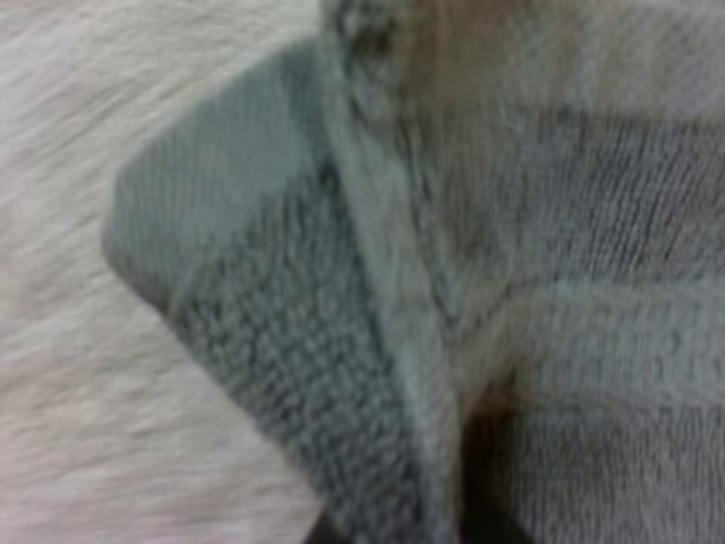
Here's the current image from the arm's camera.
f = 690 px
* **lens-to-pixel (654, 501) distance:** 5.1 inches.
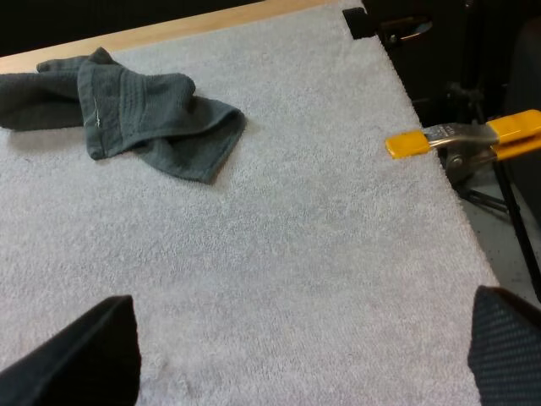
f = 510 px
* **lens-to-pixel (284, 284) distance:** 14.7 inches.
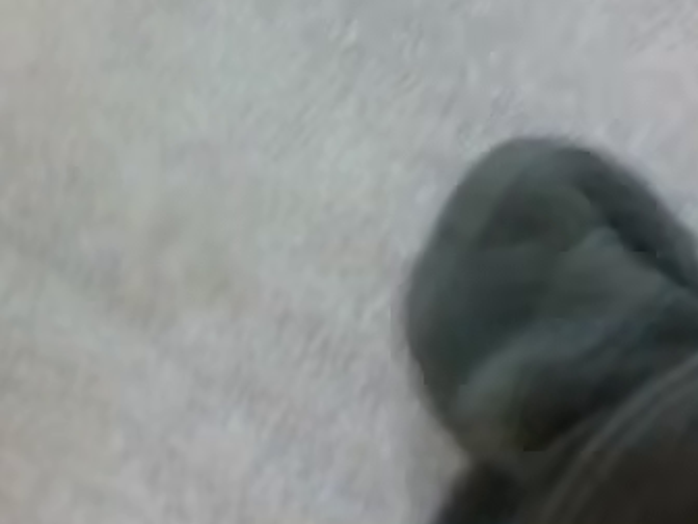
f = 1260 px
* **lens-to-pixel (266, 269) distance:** 16.0 inches.
